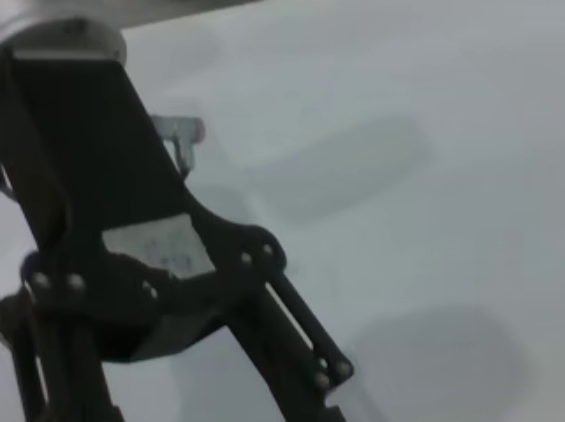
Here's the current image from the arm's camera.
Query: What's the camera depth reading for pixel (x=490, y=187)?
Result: around 467 millimeters
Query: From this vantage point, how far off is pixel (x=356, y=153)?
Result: around 502 millimeters
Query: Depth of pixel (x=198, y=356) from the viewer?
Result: around 413 millimeters
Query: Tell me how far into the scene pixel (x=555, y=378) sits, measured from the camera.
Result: around 377 millimeters
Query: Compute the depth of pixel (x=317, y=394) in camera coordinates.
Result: around 294 millimeters
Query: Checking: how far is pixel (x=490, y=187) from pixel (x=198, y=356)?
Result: around 149 millimeters
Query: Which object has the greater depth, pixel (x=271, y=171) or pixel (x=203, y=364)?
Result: pixel (x=271, y=171)
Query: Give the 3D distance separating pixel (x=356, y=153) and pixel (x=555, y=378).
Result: around 162 millimeters
